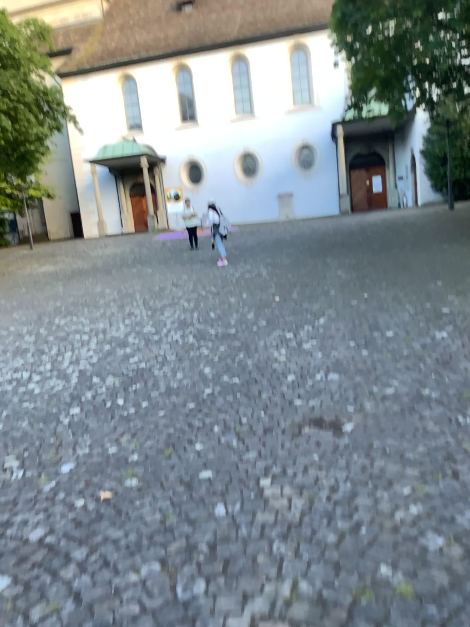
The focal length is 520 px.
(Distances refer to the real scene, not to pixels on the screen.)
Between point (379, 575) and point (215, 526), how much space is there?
2.55 feet

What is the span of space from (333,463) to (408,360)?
1.92 meters

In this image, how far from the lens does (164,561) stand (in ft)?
7.08

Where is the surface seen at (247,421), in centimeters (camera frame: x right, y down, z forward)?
(9, 81, 366)

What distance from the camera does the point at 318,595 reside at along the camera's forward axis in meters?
1.85

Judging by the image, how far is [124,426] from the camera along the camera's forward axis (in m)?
3.83

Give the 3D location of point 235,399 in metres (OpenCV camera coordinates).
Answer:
(0.01, 0.74, 4.14)

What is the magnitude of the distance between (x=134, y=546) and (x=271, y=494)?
0.72 metres

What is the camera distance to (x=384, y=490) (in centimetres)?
255

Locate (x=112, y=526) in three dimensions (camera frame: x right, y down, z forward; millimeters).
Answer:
(-578, 1048, 2465)

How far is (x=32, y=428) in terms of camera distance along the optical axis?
4051mm

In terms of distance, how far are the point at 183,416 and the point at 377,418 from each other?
1409 millimetres

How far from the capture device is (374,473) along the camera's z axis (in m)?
2.73

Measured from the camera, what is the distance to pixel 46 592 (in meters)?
2.04

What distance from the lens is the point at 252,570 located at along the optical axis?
204 cm

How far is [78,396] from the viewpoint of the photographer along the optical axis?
184 inches
